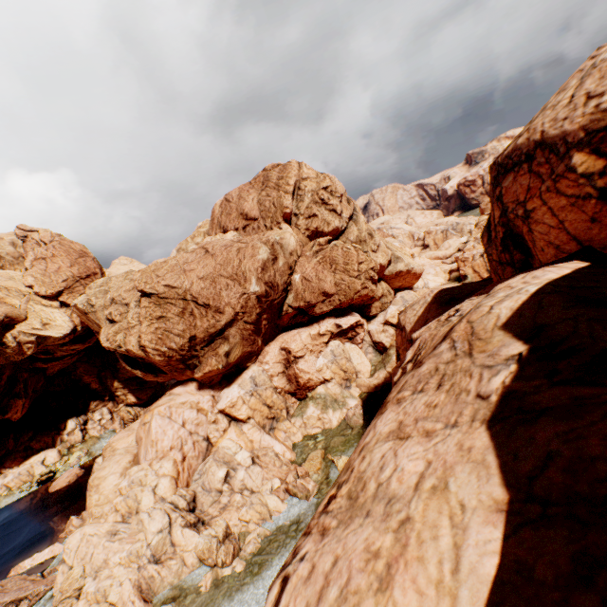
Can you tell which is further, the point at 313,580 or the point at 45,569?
the point at 45,569

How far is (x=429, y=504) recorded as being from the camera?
534 cm

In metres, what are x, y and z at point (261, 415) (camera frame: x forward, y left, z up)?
(36.25, 5.04, -13.42)

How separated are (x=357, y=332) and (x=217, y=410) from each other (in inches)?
879

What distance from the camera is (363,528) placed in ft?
19.3

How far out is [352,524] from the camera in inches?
244

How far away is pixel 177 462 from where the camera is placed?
96.8ft

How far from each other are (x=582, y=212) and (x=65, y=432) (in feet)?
237

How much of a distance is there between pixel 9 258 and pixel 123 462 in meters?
47.9

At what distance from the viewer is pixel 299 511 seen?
25.6 m

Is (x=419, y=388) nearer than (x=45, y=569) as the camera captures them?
Yes

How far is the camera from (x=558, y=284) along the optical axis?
7.95 metres

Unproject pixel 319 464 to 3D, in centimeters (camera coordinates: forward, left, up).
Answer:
(3034, -156, -1607)

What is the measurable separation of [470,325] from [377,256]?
124ft

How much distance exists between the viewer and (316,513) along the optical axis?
24.5 ft

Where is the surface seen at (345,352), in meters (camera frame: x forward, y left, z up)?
(43.03, -5.98, -6.93)

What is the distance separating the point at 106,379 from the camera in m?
61.5

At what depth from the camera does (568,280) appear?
26.5ft

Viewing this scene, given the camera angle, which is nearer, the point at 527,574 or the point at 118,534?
the point at 527,574

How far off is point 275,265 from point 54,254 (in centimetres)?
4130

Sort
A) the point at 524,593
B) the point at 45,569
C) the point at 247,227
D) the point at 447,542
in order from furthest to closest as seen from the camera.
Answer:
the point at 247,227 > the point at 45,569 > the point at 447,542 > the point at 524,593

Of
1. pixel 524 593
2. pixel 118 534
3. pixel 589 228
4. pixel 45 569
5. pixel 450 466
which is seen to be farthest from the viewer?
pixel 45 569

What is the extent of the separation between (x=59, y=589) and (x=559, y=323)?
110 feet
